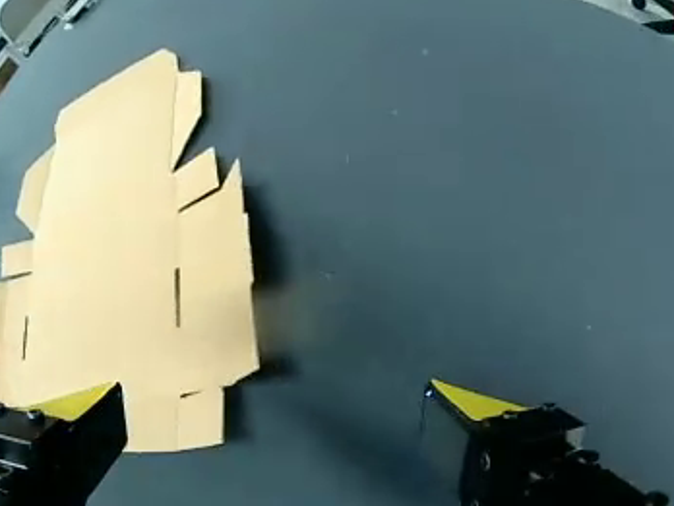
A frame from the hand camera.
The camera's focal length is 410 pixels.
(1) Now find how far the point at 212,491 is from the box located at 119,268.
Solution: 18.9 centimetres
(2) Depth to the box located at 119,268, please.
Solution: 29.6 centimetres
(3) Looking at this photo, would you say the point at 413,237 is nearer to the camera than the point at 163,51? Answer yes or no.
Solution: yes
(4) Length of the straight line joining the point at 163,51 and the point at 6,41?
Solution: 116.8 centimetres
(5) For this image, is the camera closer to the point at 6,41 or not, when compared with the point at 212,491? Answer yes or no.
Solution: no
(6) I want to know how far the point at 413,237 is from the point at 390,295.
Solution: 3.8 centimetres
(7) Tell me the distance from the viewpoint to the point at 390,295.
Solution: 23.2 centimetres
